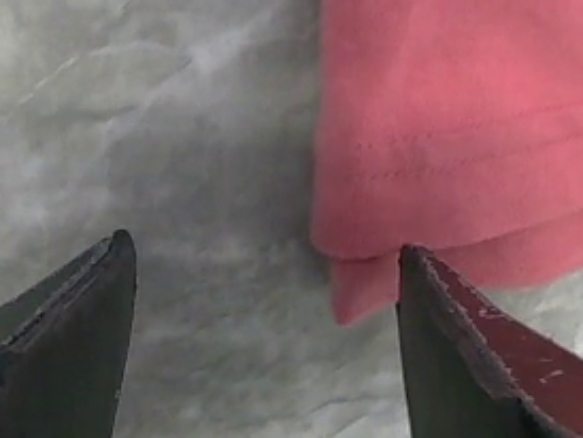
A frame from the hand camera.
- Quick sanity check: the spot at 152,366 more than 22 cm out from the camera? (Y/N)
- N
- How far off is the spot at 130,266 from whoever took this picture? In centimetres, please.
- 14.9 cm
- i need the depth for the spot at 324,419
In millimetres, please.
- 184 mm
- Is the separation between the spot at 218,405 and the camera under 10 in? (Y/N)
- Y
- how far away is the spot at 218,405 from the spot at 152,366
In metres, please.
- 0.017 m
